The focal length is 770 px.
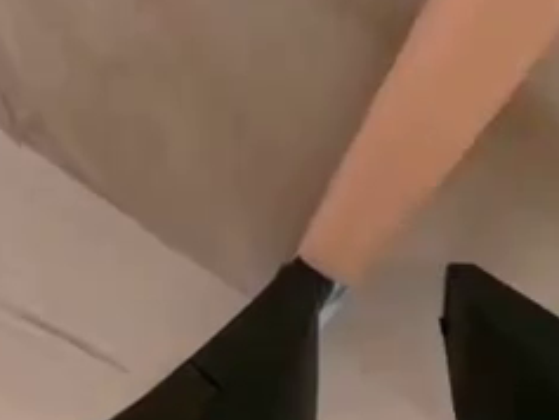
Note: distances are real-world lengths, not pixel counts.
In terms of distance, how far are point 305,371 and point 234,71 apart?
3.2cm

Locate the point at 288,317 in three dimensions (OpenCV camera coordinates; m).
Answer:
(0.001, 0.012, 0.086)

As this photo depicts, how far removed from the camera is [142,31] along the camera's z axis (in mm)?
81

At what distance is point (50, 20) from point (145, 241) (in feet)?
0.089

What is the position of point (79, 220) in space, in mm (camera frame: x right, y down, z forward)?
(-23, 1, 91)

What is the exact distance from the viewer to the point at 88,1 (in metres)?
0.080

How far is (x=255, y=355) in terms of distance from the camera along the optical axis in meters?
0.077

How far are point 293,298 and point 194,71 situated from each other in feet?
0.094

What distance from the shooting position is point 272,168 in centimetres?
8.6

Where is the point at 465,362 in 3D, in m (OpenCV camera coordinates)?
(0.023, 0.019, 0.095)

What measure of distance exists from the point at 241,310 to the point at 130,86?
30 millimetres

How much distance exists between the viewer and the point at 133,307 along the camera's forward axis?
0.096m

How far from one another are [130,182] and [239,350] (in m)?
0.023

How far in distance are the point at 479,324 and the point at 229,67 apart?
4.1 cm

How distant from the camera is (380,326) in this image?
97mm

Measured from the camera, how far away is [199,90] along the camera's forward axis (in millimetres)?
83

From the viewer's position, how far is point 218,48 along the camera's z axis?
80 millimetres

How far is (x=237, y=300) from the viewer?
94 mm
